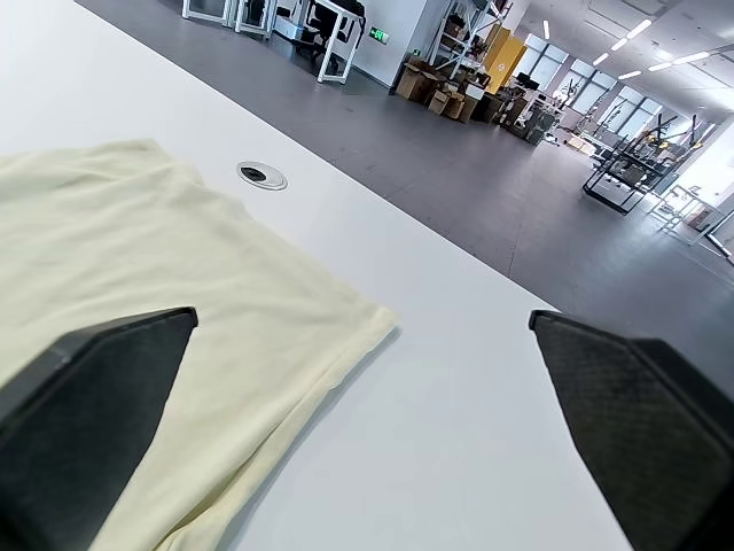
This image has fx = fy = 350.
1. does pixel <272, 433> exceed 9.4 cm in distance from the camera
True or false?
true
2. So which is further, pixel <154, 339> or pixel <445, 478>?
pixel <445, 478>
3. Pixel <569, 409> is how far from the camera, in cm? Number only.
8.3
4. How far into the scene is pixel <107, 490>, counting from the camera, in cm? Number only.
6.3
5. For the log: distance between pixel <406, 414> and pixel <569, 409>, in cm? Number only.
17.3
